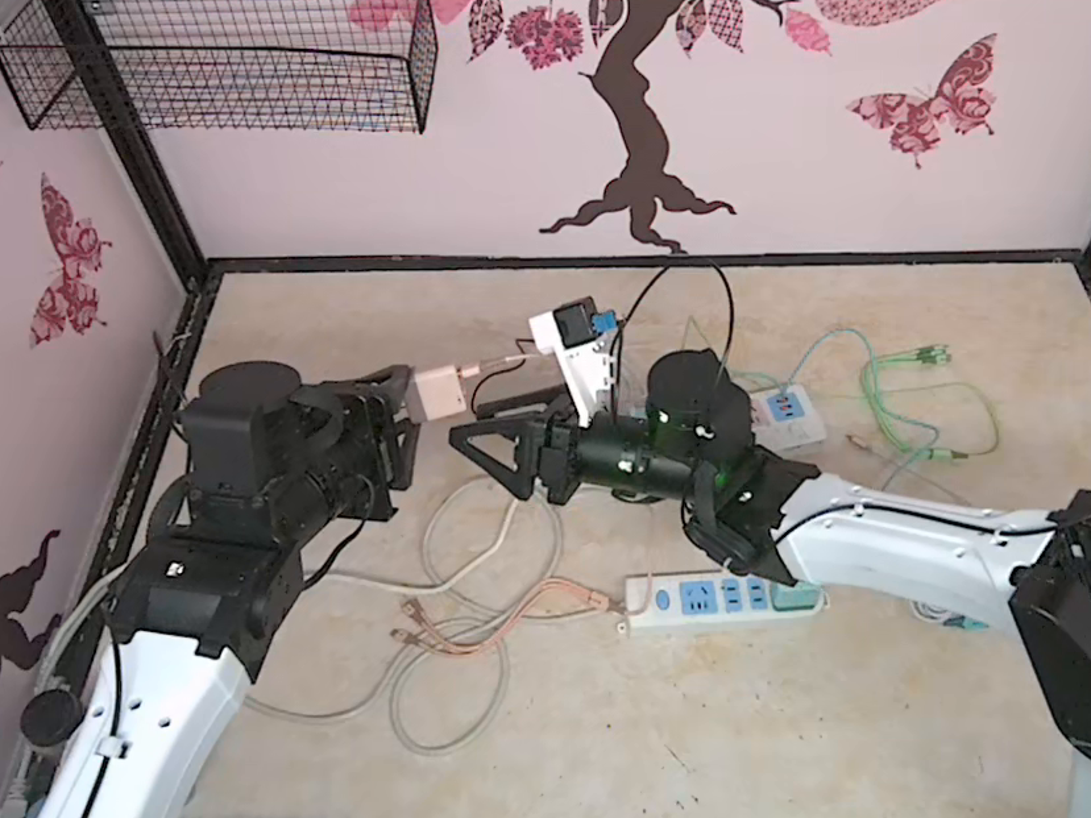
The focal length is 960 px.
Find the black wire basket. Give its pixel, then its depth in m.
(312, 27), 0.968 m
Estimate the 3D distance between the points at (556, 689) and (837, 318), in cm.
56.7
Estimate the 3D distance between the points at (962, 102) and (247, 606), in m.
0.974
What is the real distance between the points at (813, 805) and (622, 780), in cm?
16.6
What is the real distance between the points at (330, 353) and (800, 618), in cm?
62.5
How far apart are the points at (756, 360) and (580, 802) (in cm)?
53.3
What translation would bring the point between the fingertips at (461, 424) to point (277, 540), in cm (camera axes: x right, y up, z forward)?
-7.5, -5.1, -20.7
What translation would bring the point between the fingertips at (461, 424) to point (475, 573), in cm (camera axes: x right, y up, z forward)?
-1.7, -16.4, 19.5
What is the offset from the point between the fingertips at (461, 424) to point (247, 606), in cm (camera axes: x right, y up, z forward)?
-7.7, -7.8, -24.9
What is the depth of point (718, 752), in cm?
85.6
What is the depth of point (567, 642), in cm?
92.0
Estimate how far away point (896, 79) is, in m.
1.094
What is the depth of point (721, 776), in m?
0.843
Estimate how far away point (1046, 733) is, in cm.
85.7
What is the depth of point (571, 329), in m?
0.710
